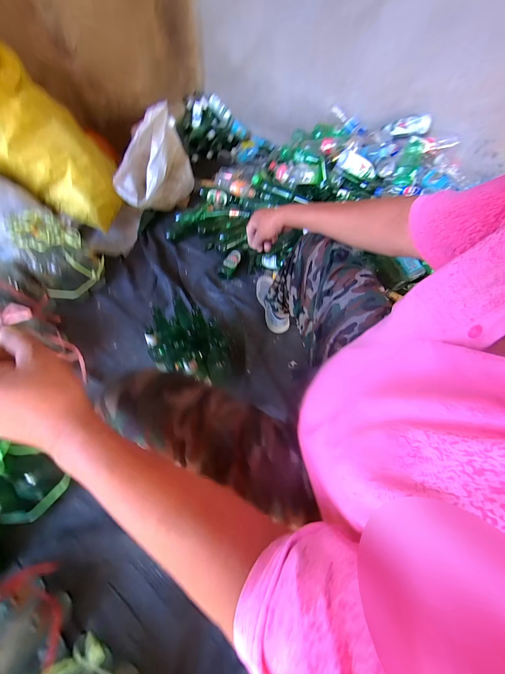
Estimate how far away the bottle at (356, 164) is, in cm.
103.6
